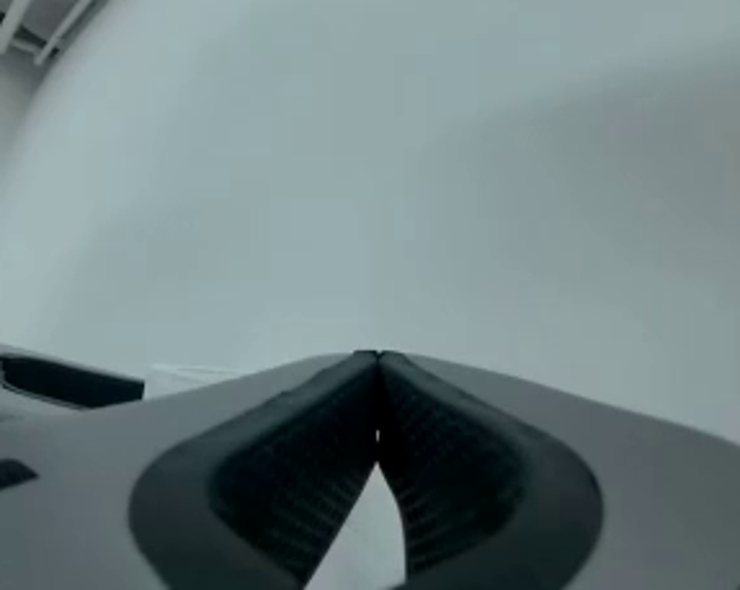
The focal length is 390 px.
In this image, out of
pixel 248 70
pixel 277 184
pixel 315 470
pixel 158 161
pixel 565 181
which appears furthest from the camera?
pixel 158 161

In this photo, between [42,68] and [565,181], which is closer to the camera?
[565,181]

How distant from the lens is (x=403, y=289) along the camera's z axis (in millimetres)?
200

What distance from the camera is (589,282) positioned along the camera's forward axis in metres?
0.150

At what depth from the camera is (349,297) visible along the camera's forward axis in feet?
0.717

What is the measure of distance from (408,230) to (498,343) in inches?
2.90

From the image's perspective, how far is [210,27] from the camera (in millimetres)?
411

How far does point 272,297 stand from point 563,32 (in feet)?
0.776

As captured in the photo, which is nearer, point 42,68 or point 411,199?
point 411,199

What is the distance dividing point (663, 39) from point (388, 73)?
0.169 metres

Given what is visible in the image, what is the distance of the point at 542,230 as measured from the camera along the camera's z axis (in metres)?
0.163

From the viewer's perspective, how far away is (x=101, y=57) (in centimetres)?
73.6

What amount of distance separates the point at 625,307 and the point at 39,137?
142.7cm

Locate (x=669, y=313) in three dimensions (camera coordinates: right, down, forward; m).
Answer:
(0.113, 0.014, 0.131)

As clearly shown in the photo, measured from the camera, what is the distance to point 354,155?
232 millimetres

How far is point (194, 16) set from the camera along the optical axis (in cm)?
45.5

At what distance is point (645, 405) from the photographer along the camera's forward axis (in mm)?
134

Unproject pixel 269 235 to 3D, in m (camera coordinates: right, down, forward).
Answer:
(-0.069, -0.038, 0.263)

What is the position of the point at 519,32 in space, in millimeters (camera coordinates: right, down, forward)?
(87, -145, 176)

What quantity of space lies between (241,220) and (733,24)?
331 millimetres

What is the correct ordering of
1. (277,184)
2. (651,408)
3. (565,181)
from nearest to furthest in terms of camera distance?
(651,408), (565,181), (277,184)

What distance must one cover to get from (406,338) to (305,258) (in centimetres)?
8.5

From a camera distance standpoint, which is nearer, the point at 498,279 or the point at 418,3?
the point at 498,279
